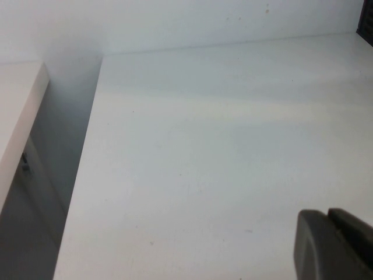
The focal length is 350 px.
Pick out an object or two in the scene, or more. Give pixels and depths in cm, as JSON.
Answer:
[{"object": "bare white table", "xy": [221, 146], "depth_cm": 38.8}]

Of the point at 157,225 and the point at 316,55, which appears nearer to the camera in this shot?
the point at 157,225

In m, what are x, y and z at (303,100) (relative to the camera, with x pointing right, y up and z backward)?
(0.150, 0.056, -0.445)

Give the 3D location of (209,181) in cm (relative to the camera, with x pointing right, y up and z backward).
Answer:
(2.5, -3.6, -34.9)

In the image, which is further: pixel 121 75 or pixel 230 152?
pixel 121 75

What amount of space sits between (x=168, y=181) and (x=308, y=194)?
5.24 inches

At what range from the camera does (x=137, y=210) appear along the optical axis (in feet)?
1.066

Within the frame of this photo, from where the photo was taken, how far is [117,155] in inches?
15.22

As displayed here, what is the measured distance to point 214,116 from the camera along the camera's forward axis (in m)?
0.432

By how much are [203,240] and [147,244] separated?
0.156 feet

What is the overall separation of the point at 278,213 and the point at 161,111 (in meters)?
0.205

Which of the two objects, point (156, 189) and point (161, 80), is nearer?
point (156, 189)

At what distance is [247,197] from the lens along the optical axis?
32.9 centimetres

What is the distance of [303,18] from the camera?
573mm

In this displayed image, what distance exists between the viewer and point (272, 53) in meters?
0.548

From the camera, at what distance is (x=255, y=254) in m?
0.284

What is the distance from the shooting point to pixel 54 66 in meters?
0.581

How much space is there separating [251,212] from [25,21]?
44.1 cm
